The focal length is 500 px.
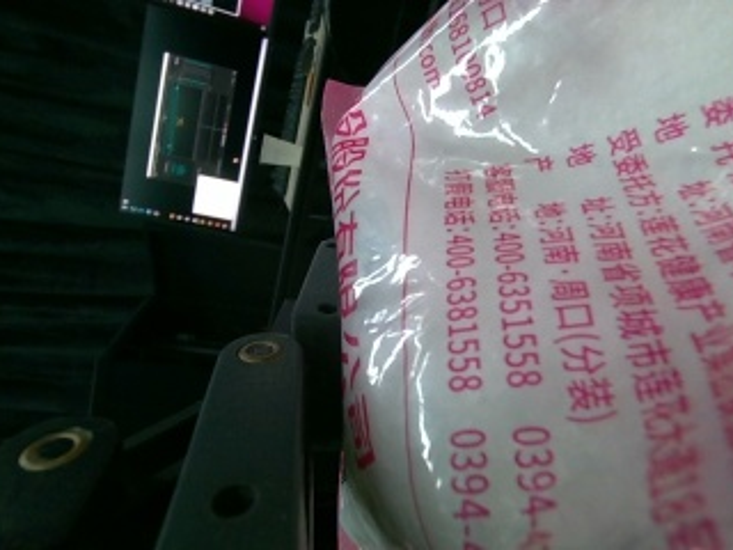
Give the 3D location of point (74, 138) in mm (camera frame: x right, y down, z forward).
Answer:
(-1243, -583, 2219)

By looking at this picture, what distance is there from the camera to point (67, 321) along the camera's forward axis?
7.716ft

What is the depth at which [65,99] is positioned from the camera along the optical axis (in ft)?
7.165

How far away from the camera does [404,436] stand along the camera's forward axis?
7.2 centimetres

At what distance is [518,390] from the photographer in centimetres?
6.8

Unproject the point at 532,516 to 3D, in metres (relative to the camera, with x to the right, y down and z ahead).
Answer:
(0.021, 0.031, 0.062)

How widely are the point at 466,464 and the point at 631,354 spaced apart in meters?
0.028

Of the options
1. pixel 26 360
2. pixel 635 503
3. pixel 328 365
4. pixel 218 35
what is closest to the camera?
pixel 635 503

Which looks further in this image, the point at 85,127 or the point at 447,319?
the point at 85,127

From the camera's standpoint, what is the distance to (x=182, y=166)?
193.2cm

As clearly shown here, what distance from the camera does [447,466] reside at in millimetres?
68

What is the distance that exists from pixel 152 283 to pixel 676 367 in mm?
2454

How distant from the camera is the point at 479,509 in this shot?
6.4cm

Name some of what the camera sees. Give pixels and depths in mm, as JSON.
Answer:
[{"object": "bag", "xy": [628, 285], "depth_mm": 74}]

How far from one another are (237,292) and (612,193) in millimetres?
2293

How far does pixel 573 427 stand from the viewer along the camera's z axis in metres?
0.065

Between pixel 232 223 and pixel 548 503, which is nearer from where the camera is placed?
pixel 548 503

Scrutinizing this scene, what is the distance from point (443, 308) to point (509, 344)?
0.012 metres
